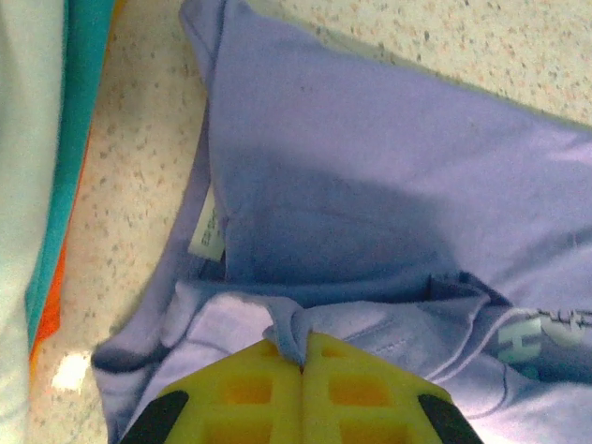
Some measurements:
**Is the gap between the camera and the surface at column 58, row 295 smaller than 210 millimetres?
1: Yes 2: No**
1

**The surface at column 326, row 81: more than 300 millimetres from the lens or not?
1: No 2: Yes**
1

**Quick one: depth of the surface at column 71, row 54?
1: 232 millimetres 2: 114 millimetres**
2

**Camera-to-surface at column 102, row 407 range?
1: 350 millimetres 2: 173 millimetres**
2

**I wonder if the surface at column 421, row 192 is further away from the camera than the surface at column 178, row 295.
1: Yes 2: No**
1

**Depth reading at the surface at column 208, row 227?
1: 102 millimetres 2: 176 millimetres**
2

